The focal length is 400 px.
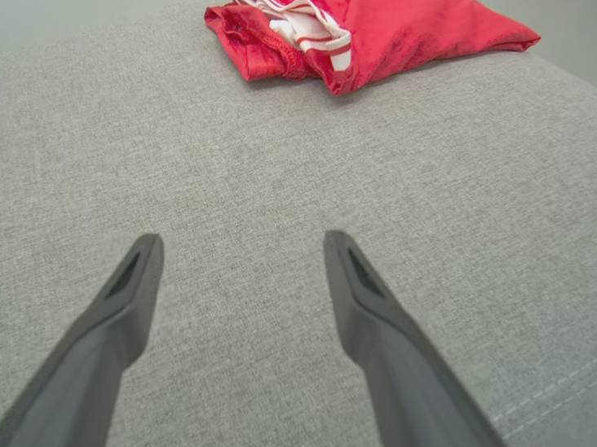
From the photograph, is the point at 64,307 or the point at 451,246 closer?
the point at 64,307

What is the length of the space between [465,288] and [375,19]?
0.192 metres

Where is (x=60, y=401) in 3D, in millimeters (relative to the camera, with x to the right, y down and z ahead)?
(-37, 28, 58)

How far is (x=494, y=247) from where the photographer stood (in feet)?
0.650

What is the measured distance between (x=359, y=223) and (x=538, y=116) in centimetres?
14.3

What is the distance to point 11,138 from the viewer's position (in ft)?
0.743

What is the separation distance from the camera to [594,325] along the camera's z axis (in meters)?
0.183

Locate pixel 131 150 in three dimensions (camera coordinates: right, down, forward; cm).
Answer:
(-9.7, -4.3, 22.2)

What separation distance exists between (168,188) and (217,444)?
0.122 meters

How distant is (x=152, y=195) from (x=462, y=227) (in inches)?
5.96

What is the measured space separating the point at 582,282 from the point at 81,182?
24.4cm

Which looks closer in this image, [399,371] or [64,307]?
[399,371]

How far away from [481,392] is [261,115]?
178 millimetres

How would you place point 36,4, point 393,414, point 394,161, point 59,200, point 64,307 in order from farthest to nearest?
point 36,4, point 394,161, point 59,200, point 64,307, point 393,414

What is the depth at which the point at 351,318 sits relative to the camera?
8.6 cm

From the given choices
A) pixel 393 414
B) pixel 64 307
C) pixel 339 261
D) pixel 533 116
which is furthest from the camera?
pixel 533 116

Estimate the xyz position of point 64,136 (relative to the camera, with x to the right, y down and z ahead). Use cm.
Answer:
(-14.5, -5.4, 22.8)

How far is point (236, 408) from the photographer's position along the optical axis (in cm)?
14.8

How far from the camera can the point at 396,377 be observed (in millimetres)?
72

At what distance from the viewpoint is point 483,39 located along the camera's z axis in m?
0.301

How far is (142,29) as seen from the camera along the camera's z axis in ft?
1.113

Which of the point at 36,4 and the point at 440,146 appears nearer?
the point at 440,146

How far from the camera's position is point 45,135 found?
22.8cm
